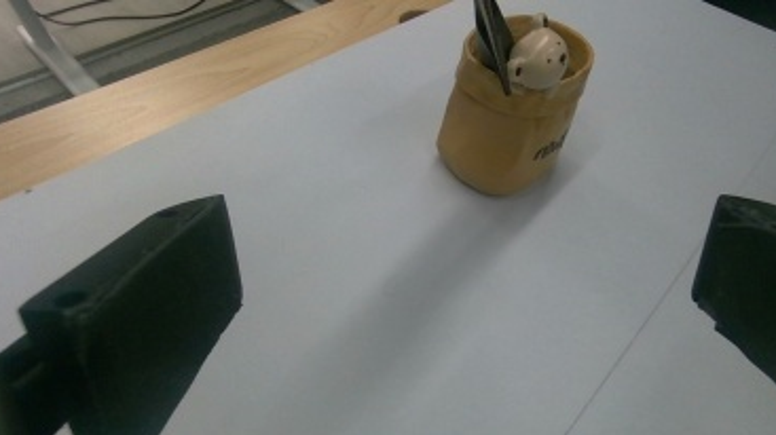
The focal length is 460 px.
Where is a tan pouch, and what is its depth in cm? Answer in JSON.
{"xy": [510, 117], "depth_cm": 24.3}
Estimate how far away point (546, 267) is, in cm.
26.1
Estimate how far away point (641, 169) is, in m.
0.319
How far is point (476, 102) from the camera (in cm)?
24.7
